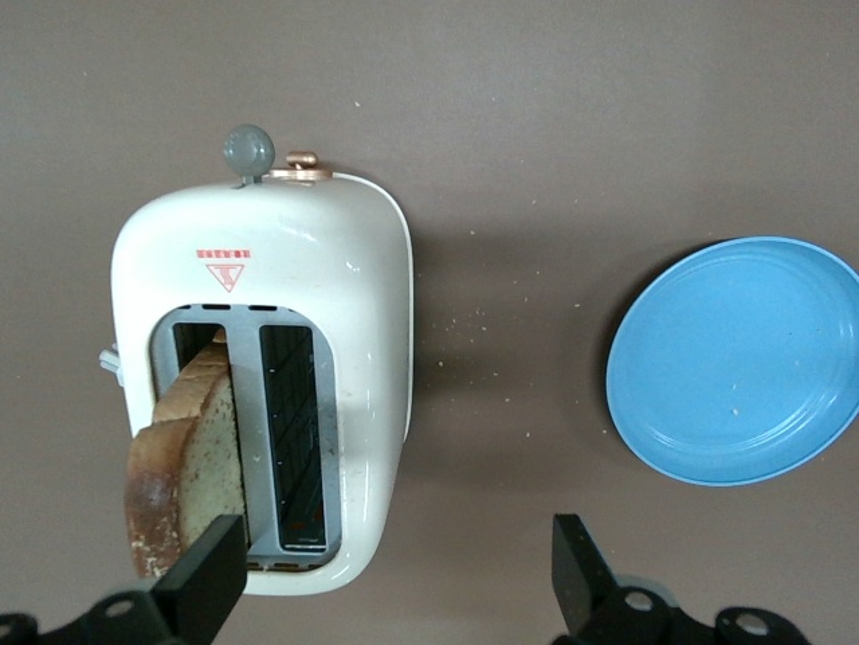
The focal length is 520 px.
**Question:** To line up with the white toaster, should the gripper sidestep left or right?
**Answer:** left

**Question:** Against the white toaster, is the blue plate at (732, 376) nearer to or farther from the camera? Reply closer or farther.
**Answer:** farther

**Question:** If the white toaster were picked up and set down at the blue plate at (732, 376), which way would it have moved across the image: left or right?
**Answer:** right

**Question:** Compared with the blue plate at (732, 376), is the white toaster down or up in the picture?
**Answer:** up

